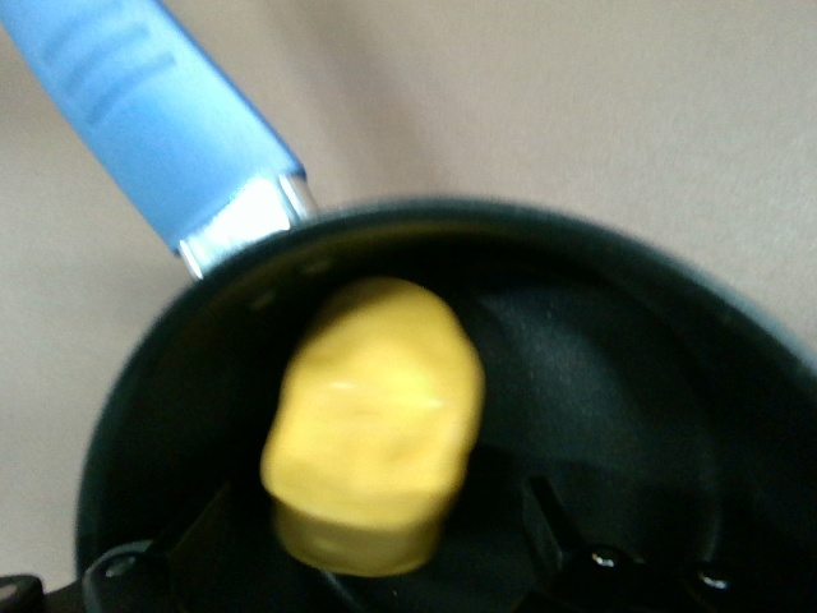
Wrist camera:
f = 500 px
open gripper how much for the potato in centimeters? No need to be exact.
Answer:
That'd be about 5 centimeters.
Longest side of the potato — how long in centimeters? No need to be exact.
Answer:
It's 8 centimeters long.
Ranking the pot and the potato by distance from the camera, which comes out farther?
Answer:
The pot lies farther out.
